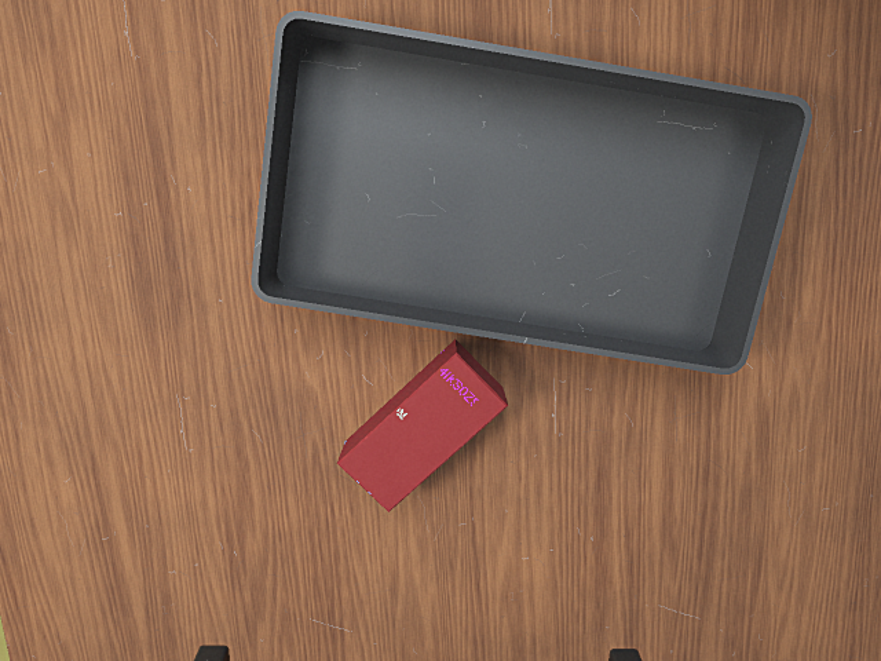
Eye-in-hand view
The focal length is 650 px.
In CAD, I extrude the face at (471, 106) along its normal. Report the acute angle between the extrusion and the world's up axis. Approx. 0°.
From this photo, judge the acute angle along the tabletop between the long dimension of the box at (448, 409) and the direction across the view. Approx. 44°.
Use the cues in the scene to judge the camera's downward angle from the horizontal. Approx. 78°.
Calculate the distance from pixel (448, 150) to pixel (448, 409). Approx. 11.0 cm.
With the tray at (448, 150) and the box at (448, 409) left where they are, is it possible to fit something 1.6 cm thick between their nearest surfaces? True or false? False.
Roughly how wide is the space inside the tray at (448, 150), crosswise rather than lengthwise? Approx. 10.4 cm.
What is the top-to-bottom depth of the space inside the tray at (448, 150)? Approx. 3.0 cm.
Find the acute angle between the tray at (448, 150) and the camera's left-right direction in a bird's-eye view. Approx. 9°.
